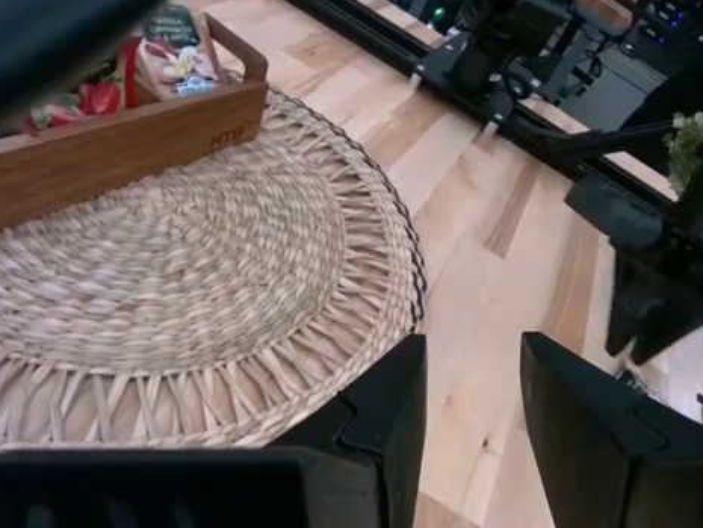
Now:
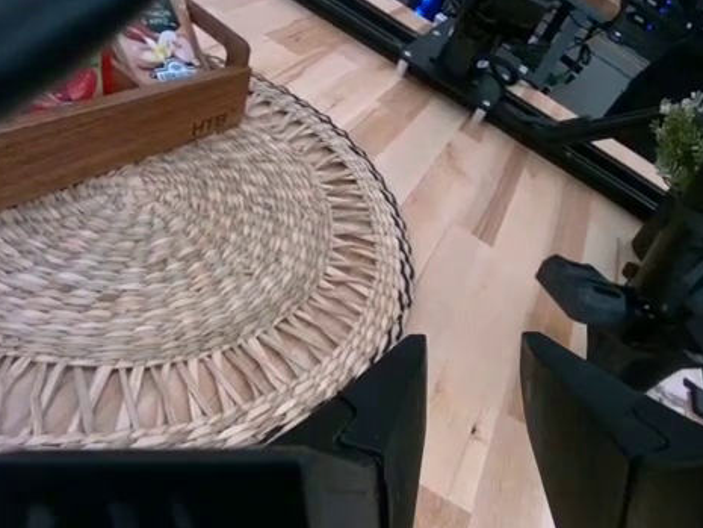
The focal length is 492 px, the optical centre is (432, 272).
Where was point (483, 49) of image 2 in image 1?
[495, 63]
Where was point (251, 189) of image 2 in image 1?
[267, 201]
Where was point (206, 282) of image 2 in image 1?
[222, 292]
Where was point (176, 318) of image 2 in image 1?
[191, 328]
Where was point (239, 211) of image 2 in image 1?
[255, 222]
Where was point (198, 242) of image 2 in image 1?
[215, 253]
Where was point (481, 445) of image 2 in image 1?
[493, 459]
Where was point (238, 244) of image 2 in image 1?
[253, 255]
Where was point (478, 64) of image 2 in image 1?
[490, 77]
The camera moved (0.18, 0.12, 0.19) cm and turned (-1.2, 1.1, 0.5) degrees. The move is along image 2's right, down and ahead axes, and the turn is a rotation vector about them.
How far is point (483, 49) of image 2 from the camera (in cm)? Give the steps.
Match in image 1: (495, 63)
Lens distortion: small
Without the rotation = (495, 63) rotated by (1.2, -1.1, -0.5) degrees = (484, 51)
Parallax in y = 51 - 49 = 2 px, too small to triangulate
Estimated depth ≈ 55.8 cm
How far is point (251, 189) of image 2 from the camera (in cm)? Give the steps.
Match in image 1: (267, 201)
Lens distortion: small
Without the rotation = (267, 201) rotated by (1.2, -1.1, -0.5) degrees = (255, 191)
Parallax in x = 255 - 251 = 4 px, too small to triangulate
Estimated depth ≈ 34.6 cm
